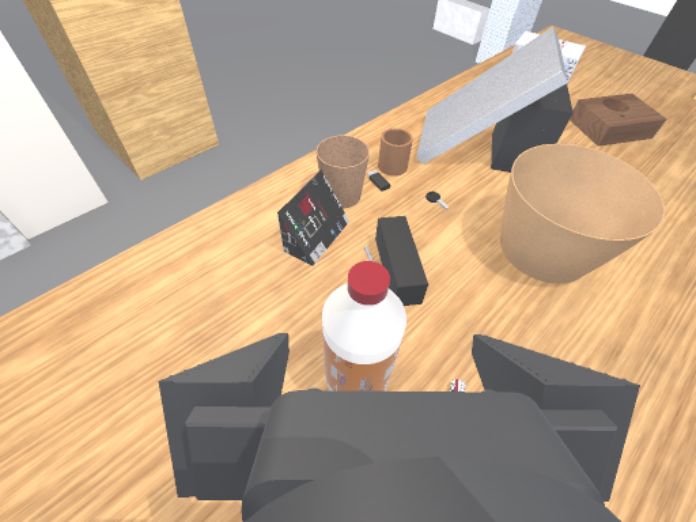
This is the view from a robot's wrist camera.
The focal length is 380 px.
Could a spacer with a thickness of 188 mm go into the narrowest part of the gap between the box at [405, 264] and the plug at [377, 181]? No.
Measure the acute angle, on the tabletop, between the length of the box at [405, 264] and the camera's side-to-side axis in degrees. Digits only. 82
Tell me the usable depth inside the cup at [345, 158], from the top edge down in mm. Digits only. 71
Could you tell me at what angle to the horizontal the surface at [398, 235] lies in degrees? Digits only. 0
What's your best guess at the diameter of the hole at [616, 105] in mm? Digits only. 45
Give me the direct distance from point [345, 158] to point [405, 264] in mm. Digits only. 207
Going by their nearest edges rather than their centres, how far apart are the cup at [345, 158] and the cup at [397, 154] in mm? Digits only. 51
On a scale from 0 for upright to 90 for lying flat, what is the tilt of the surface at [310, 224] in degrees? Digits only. 32
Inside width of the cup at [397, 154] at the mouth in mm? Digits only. 41
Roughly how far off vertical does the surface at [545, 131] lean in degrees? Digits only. 0
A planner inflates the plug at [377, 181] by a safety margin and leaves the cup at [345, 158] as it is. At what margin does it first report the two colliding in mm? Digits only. 26
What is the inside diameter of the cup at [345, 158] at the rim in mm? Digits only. 69
